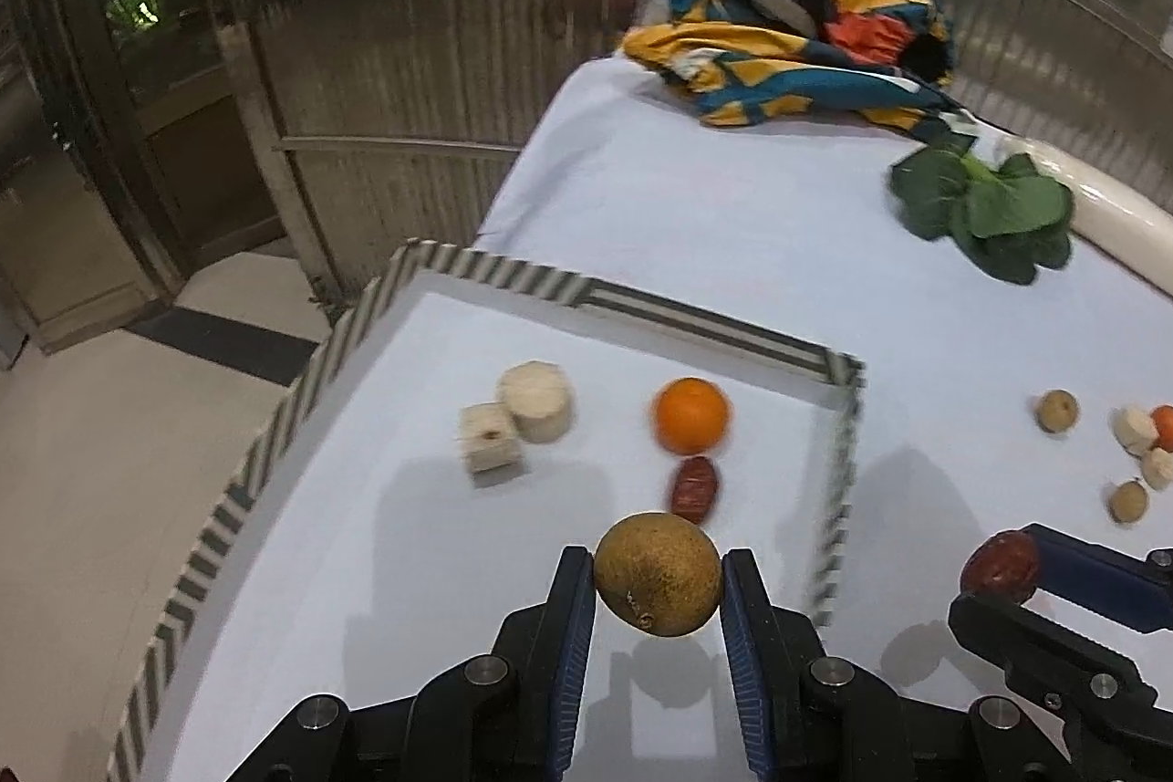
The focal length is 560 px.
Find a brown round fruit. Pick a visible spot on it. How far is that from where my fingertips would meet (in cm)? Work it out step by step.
Where the fingertips would meet: at (652, 580), depth ≈ 13.1 cm
Brown round fruit: at (659, 572), depth ≈ 10.8 cm
Ahead = object depth - fingertip depth = 10.8 - 13.1 = -2.3 cm
Right of the fingertips ≈ 0.1 cm
Down from the fingertips ≈ -0.8 cm
Distance = √(ahead² + right² + down²) = √((-2.3)² + 0.1² + (-0.8)²) = 2.4 cm
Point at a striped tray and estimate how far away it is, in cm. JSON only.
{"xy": [653, 317], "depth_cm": 24.8}
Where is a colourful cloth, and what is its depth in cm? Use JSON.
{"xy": [780, 12], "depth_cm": 41.5}
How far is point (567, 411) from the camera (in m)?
0.232
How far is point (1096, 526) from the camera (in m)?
0.235
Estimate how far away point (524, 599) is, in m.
0.202
